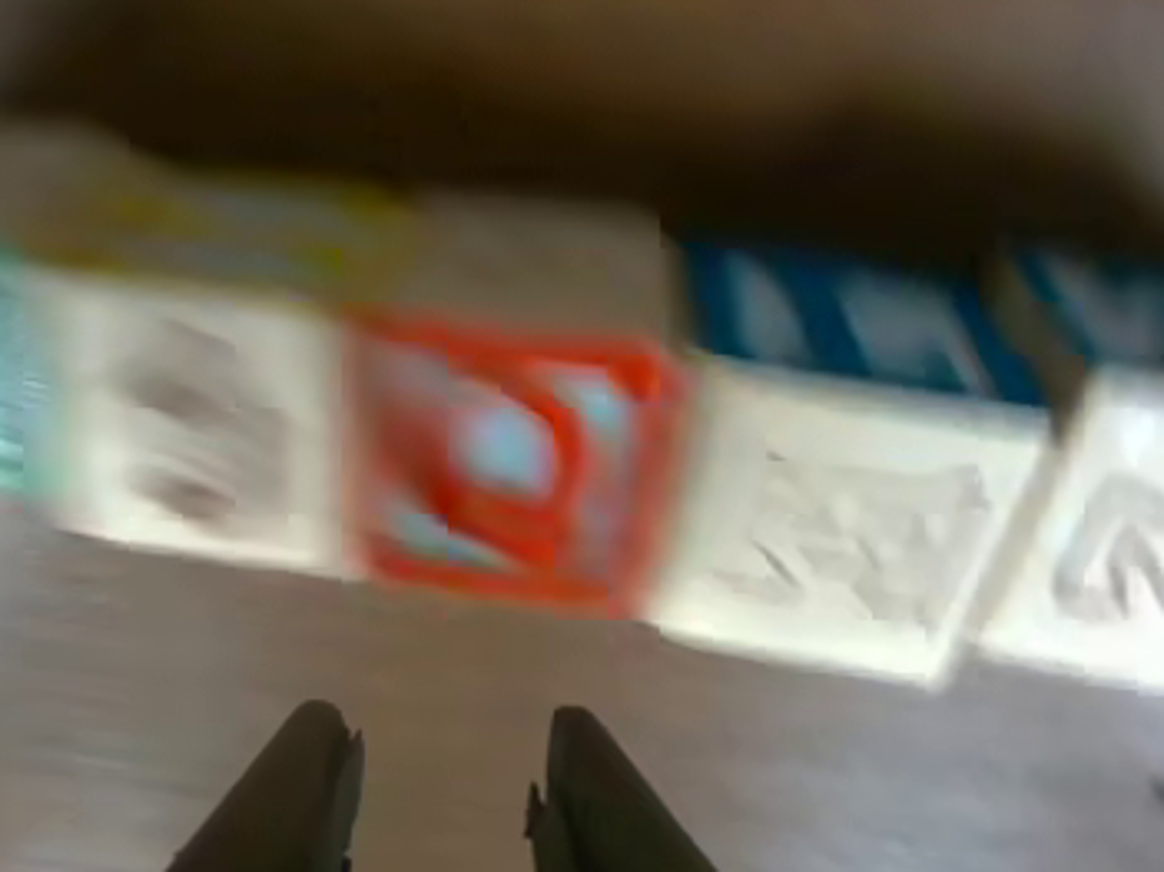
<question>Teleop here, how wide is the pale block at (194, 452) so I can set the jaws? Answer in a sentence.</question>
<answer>Edge to edge, the pale block at (194, 452) spans 29 mm.</answer>
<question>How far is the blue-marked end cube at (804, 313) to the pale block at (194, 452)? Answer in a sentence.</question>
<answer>The distance separating the blue-marked end cube at (804, 313) and the pale block at (194, 452) is roughly 62 mm.</answer>
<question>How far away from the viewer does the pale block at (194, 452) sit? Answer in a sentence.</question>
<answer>Seen from the camera, the pale block at (194, 452) lies at a depth of 108 mm.</answer>
